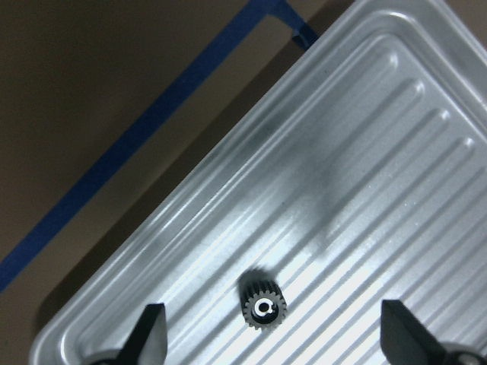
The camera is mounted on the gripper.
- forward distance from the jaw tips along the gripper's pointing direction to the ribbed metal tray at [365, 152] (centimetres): 2.1
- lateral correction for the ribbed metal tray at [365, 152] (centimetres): 4.7 right
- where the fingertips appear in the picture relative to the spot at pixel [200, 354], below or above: above
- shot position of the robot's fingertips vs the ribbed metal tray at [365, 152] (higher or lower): lower
